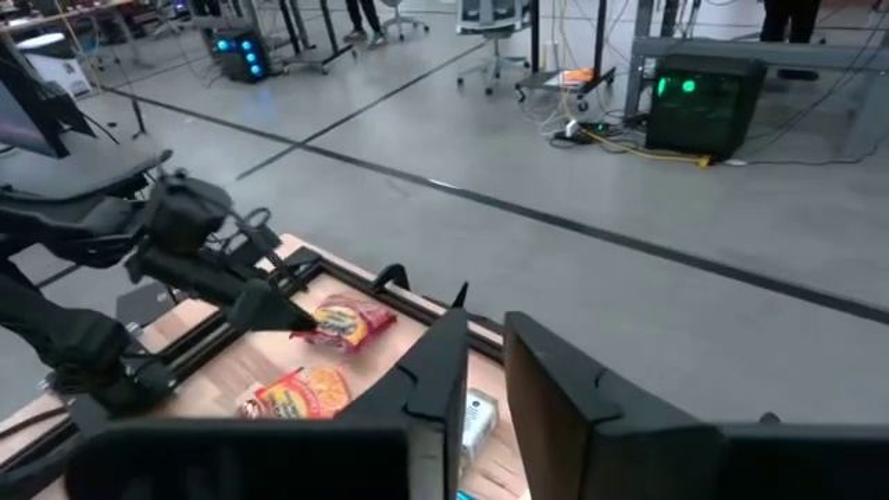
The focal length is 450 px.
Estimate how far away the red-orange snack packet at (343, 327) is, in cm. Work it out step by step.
Real span ≈ 8.6 cm
Edges: (338, 348), (351, 298)
Apparent span = √((351 − 338)² + (348 − 298)²) = 52 px
Depth = focal length × real span ÷ apparent span = 450 × 8.6 ÷ 52 = 74.4 cm
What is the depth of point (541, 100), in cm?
357.0
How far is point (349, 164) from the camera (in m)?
3.171
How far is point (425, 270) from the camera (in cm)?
217.5
